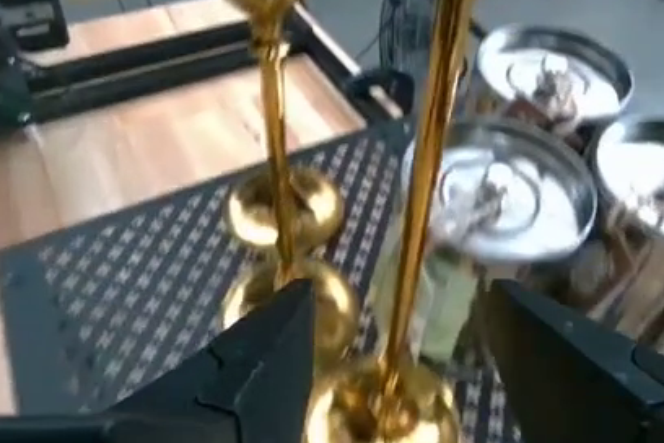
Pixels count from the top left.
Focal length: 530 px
For the fingers to line up with the brass candle holder at (283, 206), the hand should shift 3.9 cm left.
The along-axis distance from the fingertips to the brass candle holder at (283, 206) works out to 8.9 cm.
